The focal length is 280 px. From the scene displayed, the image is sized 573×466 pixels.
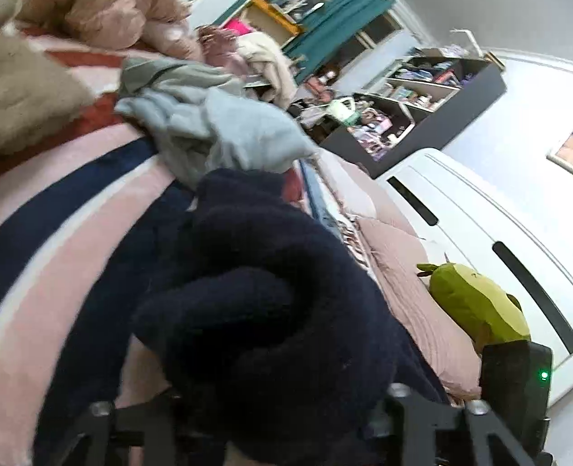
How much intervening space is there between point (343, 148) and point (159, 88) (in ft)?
4.61

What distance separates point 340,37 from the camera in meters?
2.40

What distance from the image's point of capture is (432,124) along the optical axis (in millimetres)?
1522

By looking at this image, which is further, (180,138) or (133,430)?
(180,138)

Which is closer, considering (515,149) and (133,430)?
(133,430)

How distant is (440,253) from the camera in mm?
973

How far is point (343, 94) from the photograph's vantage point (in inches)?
112.71

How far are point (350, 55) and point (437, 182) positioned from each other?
7.364 feet

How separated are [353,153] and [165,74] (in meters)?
1.44

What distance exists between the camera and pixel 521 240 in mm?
783

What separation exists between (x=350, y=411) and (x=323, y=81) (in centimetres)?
326.3

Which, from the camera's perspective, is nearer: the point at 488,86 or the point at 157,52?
the point at 157,52

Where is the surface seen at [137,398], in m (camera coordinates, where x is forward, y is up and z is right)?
(0.105, -0.079, -0.075)

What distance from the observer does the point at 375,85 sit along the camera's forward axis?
2.52 metres

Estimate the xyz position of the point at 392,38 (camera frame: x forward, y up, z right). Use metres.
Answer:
(2.511, 2.317, 1.204)

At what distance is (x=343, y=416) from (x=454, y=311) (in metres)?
0.68

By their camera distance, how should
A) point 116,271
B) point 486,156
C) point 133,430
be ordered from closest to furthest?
point 133,430
point 116,271
point 486,156

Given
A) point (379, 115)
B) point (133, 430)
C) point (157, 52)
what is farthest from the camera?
point (379, 115)

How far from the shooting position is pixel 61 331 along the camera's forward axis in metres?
0.10

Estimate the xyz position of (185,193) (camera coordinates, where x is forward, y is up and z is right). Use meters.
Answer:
(0.287, 0.044, -0.109)

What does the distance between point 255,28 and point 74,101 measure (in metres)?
2.86

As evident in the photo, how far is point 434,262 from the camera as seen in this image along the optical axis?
890 mm

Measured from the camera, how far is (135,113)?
293mm
